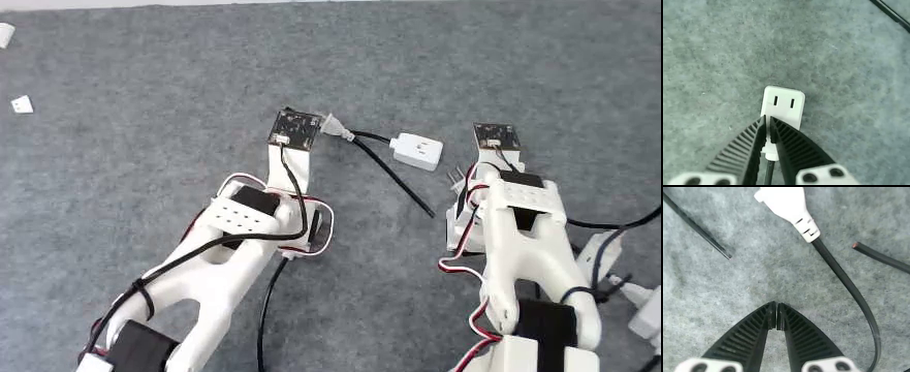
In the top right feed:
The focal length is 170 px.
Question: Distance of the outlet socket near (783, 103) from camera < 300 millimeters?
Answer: yes

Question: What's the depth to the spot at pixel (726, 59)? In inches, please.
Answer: 5.4 inches

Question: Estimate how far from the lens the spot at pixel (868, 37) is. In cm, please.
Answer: 14.5 centimeters

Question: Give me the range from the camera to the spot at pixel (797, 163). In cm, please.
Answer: 8.3 centimeters

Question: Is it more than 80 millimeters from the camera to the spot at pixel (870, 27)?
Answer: yes

